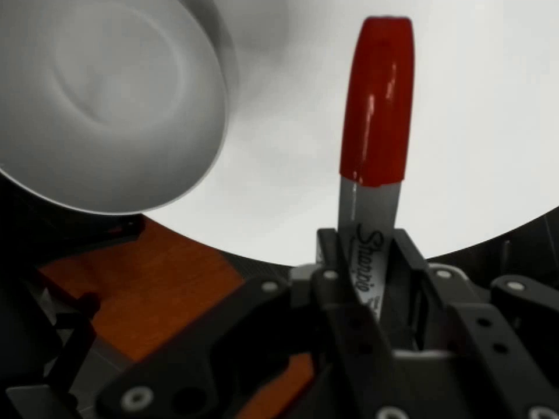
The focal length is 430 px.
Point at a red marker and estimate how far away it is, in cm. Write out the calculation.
Location: (381, 79)
Edge pixels: (340, 163), (405, 169)
Span in the image = √((405 - 340)² + (169 - 163)²) = 65 px
Physical span ≈ 2.2 cm
Depth = focal length · physical span / span in the image = 430 · 2.2 / 65 = 14.6 cm
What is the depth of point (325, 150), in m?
0.373
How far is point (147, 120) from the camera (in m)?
0.340
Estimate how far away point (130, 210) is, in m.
0.314
